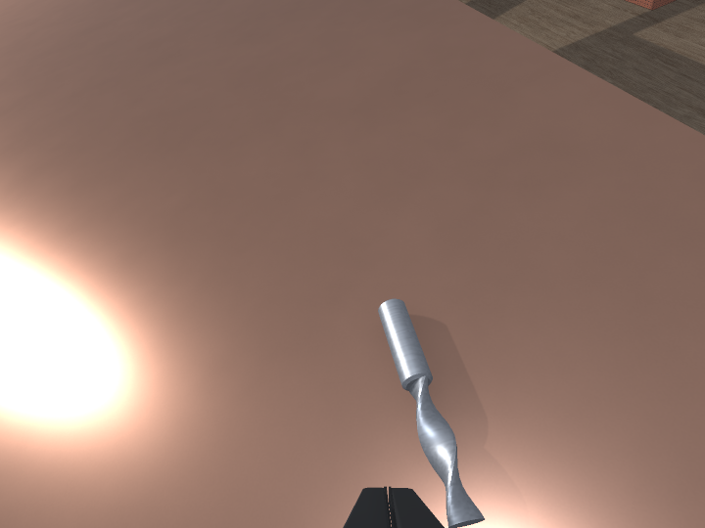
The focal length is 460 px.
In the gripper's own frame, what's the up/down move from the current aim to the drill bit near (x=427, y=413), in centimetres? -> Estimate: 2.1 cm up.
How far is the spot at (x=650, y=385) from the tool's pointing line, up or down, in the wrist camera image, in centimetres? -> Move 3.1 cm up.
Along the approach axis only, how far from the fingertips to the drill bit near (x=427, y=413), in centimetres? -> Around 1.3 cm to go.
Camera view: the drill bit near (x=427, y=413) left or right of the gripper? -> I'm going with right.
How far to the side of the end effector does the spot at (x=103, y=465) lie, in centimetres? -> Around 11.2 cm left.
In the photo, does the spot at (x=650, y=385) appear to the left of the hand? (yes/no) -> no
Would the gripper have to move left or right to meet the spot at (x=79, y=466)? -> I'd say left.
